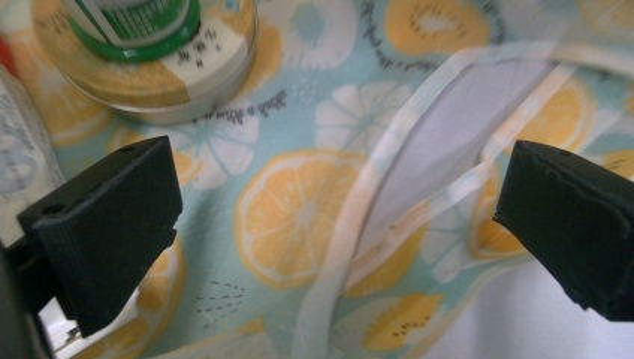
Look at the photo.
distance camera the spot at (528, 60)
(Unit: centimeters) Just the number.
15
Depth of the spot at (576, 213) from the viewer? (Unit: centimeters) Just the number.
7
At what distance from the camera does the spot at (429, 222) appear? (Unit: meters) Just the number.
0.12
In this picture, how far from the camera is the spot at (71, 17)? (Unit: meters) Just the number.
0.10
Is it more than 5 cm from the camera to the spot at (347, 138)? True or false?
true
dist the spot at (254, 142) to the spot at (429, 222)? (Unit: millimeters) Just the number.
72
